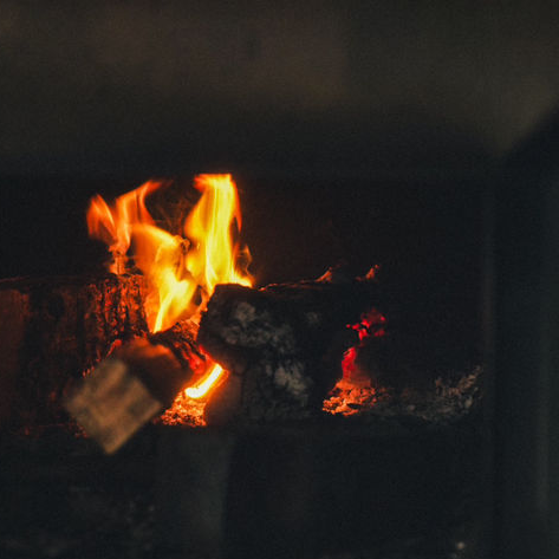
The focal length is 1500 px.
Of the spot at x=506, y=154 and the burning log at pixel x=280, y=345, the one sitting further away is the burning log at pixel x=280, y=345.
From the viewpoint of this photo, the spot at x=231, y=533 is 41.3 in away.
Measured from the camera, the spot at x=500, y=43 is 37.4 in away.
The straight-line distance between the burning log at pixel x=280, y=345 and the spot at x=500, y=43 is 11.7 in.
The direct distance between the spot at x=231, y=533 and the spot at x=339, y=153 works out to 10.9 in.
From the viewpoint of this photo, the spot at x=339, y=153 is 37.9 in away.
